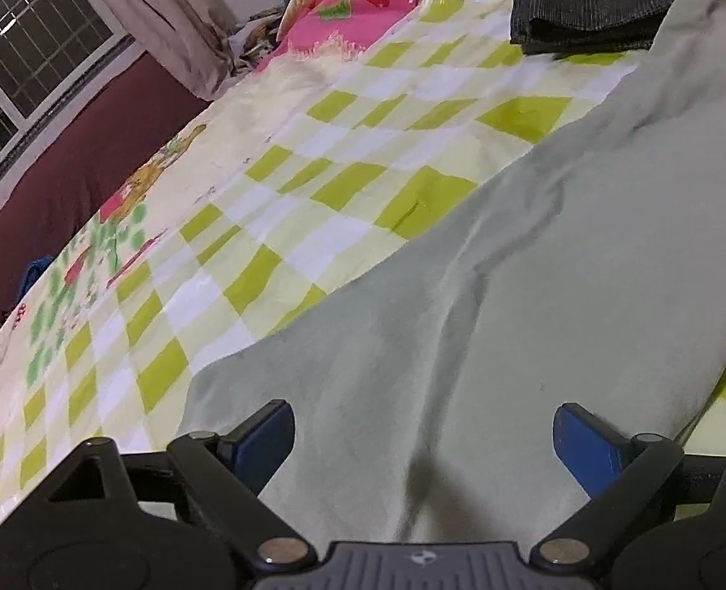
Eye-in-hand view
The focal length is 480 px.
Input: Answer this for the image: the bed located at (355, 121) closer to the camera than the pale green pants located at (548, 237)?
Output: no
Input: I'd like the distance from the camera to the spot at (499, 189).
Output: about 25.4 centimeters
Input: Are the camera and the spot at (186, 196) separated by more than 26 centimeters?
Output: yes
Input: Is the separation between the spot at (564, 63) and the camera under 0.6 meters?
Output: yes
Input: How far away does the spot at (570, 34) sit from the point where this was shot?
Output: about 32.2 centimeters
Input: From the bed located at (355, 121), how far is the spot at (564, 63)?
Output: about 24.0 centimeters
